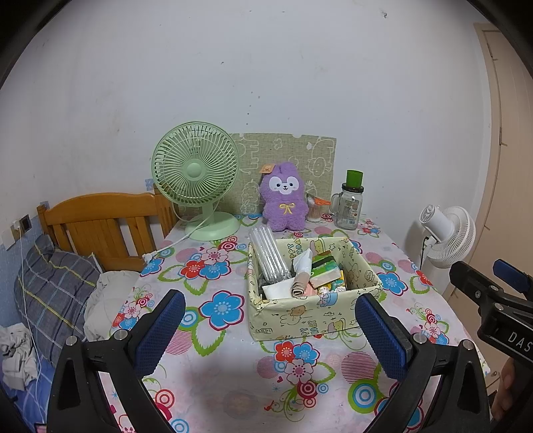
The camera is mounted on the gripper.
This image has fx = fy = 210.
After turning the image 90 degrees counterclockwise, is the green desk fan above or below the green lid? below
Copying the photo's arrangement of the purple plush rabbit and the green desk fan onto a shelf, which side would the green desk fan occupy, left or right? left
Of the wooden bedhead and the green lid, how many sit further right in the photo than the green lid: one or none? none
If this photo were rotated 90 degrees counterclockwise, would the wooden bedhead end up above or below the purple plush rabbit? below
In the OpenGL convention, where the camera looks down the negative z axis, which object has a z value nearer to zero, the wooden bedhead or the green desk fan? the green desk fan
